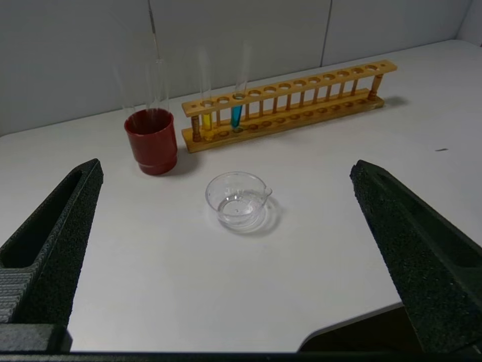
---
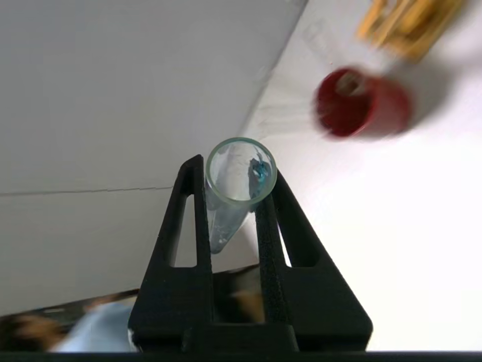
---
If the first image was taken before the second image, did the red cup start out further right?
no
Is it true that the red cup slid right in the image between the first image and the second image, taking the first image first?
yes
